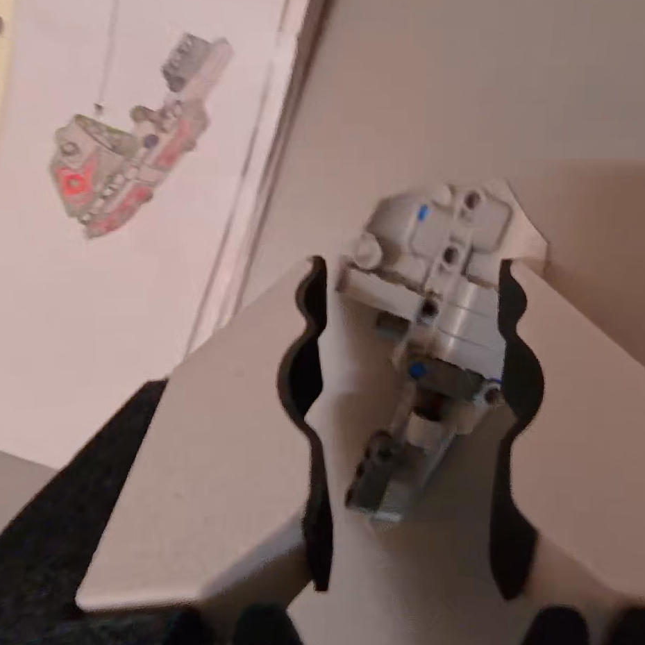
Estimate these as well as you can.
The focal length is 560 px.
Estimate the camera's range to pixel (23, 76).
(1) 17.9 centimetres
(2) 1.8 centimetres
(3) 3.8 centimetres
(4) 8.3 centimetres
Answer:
1
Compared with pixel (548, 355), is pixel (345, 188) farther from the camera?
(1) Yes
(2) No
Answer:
1
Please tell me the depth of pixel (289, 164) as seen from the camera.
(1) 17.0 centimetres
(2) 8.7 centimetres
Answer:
1
